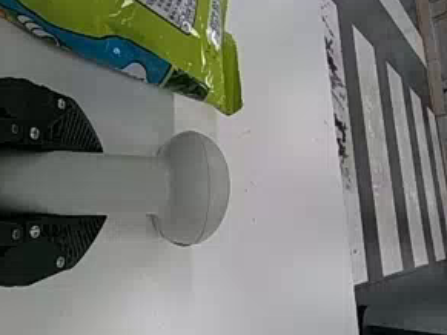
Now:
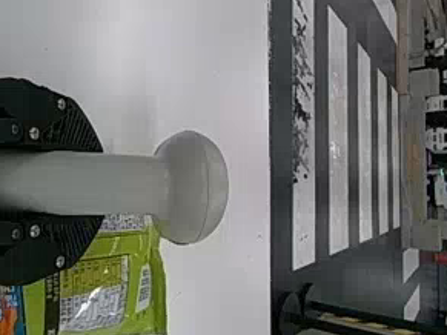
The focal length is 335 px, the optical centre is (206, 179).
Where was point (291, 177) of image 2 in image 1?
hidden
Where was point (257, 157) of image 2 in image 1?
[314, 37]
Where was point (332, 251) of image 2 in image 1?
[386, 273]
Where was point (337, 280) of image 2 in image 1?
[395, 306]
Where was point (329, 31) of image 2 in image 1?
[356, 47]
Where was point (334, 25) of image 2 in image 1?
[360, 42]
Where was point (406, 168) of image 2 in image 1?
out of view
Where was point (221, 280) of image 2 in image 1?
[290, 141]
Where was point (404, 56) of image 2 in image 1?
[436, 77]
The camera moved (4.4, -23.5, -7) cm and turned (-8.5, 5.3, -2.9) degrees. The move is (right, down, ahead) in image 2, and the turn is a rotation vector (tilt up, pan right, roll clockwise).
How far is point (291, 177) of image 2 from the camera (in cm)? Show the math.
In image 1: hidden, so can't triangulate
Estimated depth ≈ 235.5 cm
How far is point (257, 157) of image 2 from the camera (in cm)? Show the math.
In image 1: (314, 37)
Lens distortion: small
Corrected for the turn = (314, 37) rotated by (8.5, -5.3, 2.9) degrees = (296, -16)
Parallax in y = -16 - 157 = -173 px
Pixels from centre = -16 - 179 = -195 px
Depth = (focal length * move down - pixels from centre * move ahead) / parallax = (335 * (-23.5) - (-195) * (-7)) / (-173) = (-7872.5 - 1365) / (-173) = -9237.5 / (-173) = 53.4 cm
